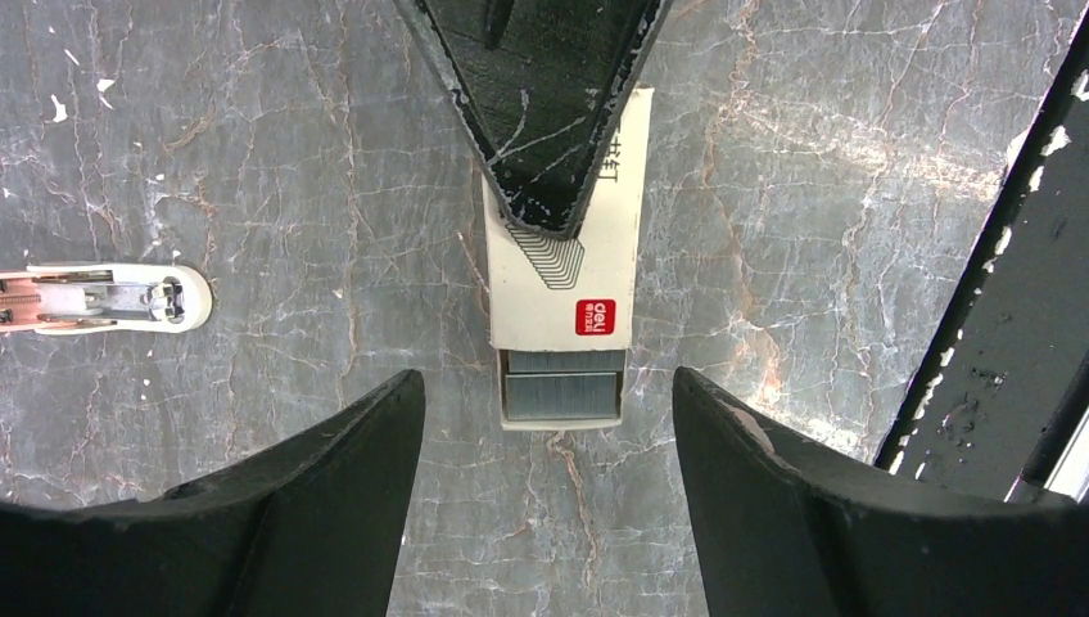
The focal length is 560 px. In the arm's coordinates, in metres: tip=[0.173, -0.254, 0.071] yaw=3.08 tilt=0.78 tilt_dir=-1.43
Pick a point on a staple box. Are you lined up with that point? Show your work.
Staple box: at (565, 277)
Spot straight below the gripper: (546, 379)
Gap right in the picture ≈ 0.011 m
Gap up in the picture ≈ 0.030 m
Picture right, in the arm's axes = (cos(yaw), sin(yaw)) = (cos(3.08), sin(3.08)) = (-0.998, 0.062)
Picture up, in the arm's axes = (-sin(yaw), cos(yaw)) = (-0.062, -0.998)
Move = gap right × picture right + gap up × picture up = 0.011 × (-0.998, 0.062) + 0.030 × (-0.062, -0.998) = (-0.013, -0.029) m
Target = tip + move = (0.173, -0.254) + (-0.013, -0.029) = (0.160, -0.283) m
Distance to move = √((-0.013)² + (-0.029)²) = 0.032 m
Lined up (within 0.02 m)? 0.032 ≥ 0.02, so no
